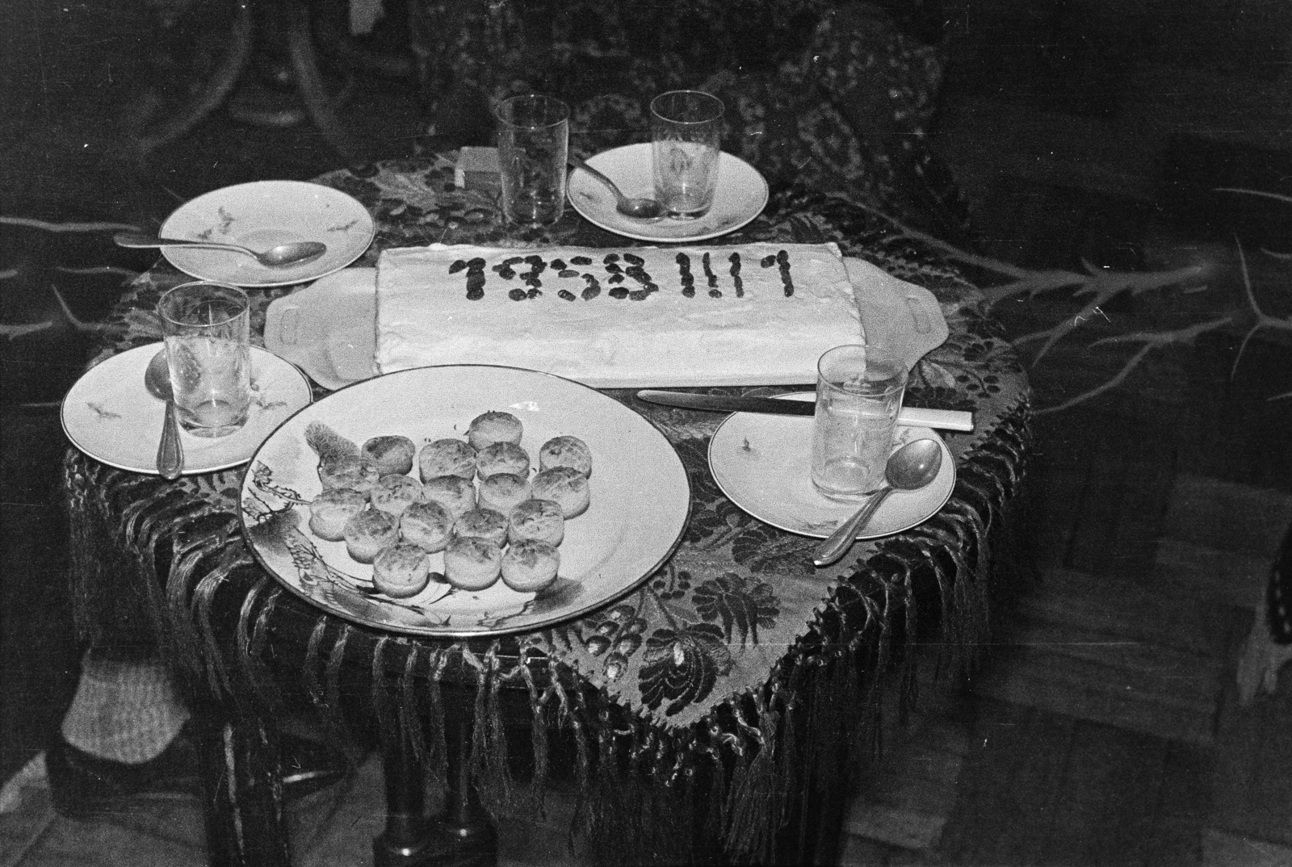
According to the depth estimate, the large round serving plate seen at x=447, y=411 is 1.31 m from the camera.
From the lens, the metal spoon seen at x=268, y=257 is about 1.47 m away.
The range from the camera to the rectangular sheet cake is 1.39 m.
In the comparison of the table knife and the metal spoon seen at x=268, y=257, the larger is the table knife.
